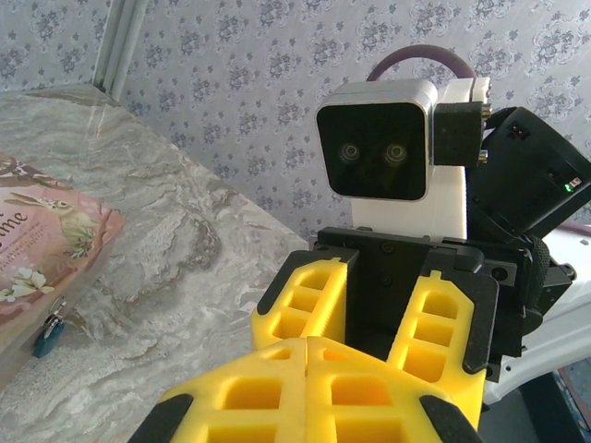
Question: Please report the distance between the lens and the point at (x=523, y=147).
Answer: 7.3 inches

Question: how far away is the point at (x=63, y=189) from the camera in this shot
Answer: 15.0 inches

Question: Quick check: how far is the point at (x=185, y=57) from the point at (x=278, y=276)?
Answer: 27.3 inches

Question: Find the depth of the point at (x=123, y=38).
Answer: 27.8 inches

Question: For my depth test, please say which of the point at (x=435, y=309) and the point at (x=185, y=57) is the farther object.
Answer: The point at (x=185, y=57)

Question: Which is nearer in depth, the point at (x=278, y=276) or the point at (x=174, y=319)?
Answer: The point at (x=278, y=276)

